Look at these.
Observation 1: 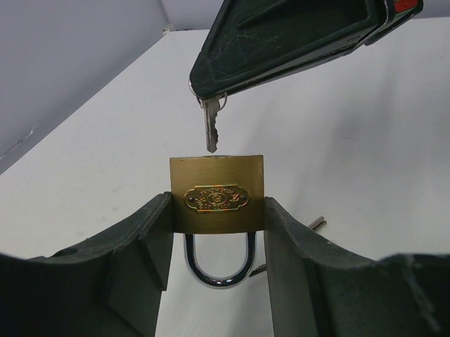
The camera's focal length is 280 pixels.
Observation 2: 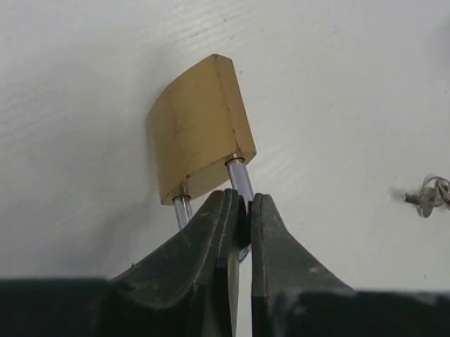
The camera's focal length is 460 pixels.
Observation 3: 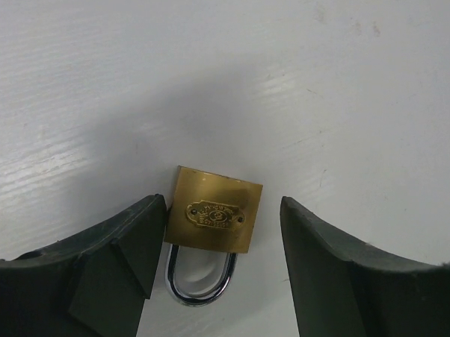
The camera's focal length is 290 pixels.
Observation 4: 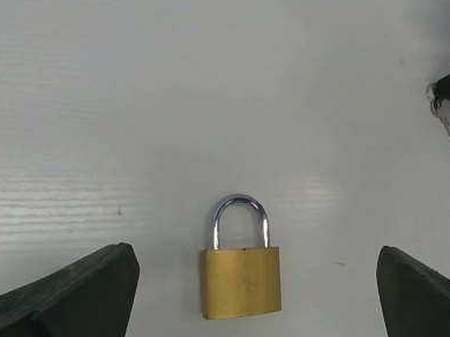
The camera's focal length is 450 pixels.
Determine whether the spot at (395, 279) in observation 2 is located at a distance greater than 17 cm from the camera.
yes

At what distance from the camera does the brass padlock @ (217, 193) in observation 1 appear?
approximately 13.7 cm

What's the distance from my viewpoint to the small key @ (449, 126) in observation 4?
approximately 36.4 cm

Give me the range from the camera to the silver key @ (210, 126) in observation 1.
approximately 13.9 cm

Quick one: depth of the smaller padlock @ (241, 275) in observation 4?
approximately 25.9 cm

